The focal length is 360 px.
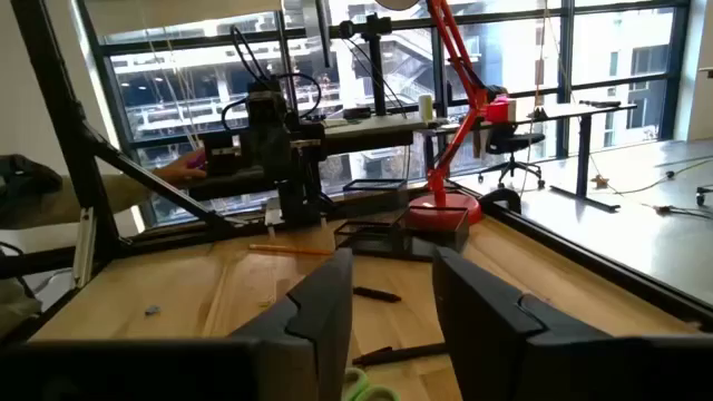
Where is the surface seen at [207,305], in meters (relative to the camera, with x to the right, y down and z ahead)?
(-0.214, 0.143, 0.493)

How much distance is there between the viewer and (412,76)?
3.69 meters

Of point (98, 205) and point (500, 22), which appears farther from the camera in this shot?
point (500, 22)

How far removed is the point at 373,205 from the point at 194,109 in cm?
311.2

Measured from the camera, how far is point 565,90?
4.14 m

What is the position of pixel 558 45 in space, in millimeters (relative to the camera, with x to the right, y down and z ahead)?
(2158, -1736, 3992)

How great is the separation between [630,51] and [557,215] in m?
2.75

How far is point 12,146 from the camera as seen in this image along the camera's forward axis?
257.0cm

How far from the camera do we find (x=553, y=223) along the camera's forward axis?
8.787 feet

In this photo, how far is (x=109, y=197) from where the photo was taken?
2.259 feet

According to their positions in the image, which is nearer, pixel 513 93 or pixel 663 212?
pixel 663 212

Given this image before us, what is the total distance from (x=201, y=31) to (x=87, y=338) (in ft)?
11.03

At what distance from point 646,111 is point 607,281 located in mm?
5095

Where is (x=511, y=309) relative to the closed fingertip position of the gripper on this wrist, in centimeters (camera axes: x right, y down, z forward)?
(1.8, 0.2, -4.0)

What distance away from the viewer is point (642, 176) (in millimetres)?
3416

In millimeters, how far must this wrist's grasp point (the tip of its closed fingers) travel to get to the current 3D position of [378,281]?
412

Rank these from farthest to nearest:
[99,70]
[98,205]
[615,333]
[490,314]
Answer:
[99,70]
[98,205]
[615,333]
[490,314]

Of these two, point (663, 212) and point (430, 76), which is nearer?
point (663, 212)

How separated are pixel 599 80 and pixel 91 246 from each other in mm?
5006

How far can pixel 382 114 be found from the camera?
60.41 inches

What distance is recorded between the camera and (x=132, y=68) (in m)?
3.15

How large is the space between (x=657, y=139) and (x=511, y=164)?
2.28 metres

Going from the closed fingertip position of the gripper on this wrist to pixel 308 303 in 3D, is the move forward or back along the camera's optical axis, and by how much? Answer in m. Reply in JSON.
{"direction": "back", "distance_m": 0.040}

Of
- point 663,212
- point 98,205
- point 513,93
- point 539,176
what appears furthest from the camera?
point 513,93

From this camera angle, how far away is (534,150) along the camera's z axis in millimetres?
4041

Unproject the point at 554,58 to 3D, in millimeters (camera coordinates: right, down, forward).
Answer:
(2125, -1600, 4026)

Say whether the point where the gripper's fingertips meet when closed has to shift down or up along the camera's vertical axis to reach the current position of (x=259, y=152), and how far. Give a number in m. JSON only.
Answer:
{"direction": "up", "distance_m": 0.099}
